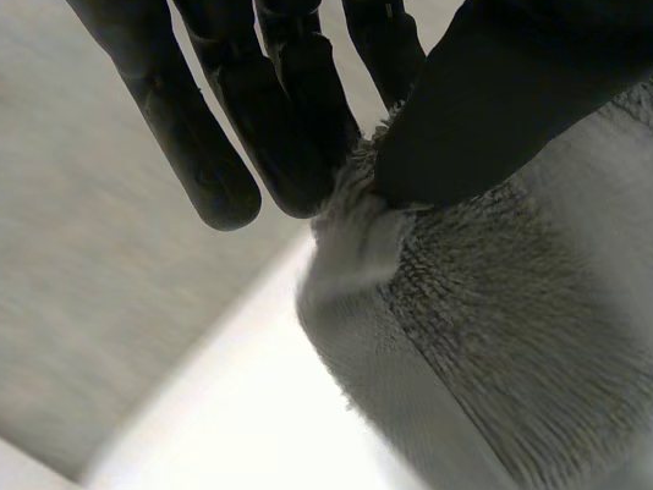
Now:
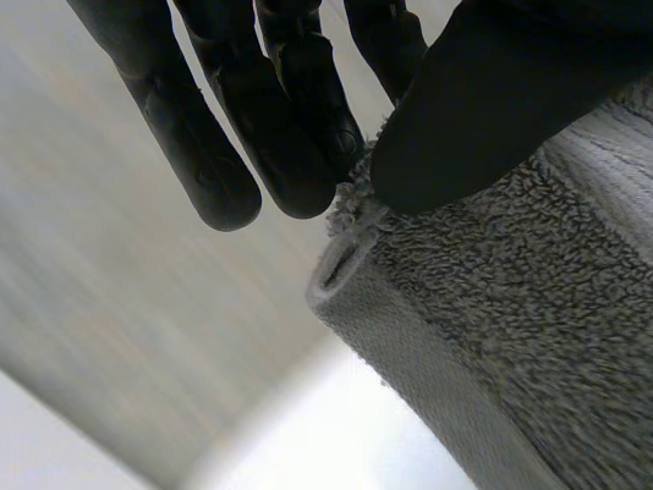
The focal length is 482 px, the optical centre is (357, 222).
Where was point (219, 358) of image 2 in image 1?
[64, 316]
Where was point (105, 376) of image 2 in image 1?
out of view
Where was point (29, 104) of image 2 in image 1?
out of view
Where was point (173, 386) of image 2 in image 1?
[17, 347]
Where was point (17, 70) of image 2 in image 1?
out of view
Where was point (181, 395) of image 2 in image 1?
[27, 354]
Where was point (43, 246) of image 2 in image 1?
out of view
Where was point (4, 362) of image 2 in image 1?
out of view
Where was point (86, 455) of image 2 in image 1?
out of view
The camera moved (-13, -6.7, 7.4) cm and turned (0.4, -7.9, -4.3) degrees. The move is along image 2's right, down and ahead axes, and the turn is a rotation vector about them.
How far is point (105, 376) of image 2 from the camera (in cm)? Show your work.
Same point in image 1: out of view, so can't triangulate
Depth ≈ 55.9 cm
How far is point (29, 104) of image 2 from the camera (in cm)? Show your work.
Same point in image 1: out of view, so can't triangulate
Depth ≈ 51.0 cm
